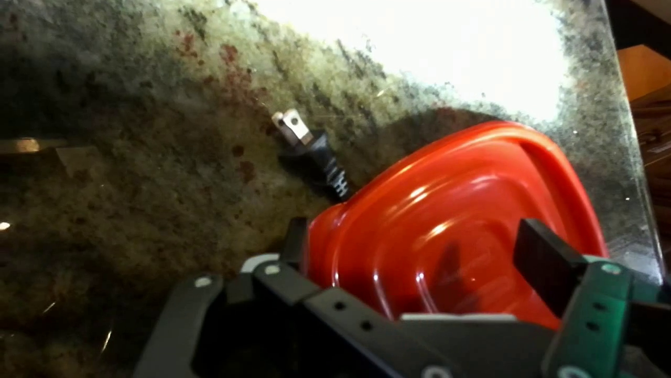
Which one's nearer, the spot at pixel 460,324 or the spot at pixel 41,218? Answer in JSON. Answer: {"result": "spot at pixel 460,324"}
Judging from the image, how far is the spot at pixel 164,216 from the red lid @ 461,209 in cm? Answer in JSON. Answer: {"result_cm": 15.3}
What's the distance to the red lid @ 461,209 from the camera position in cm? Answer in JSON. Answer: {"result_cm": 20.6}
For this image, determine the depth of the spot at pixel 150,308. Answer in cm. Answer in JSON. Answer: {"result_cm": 19.5}
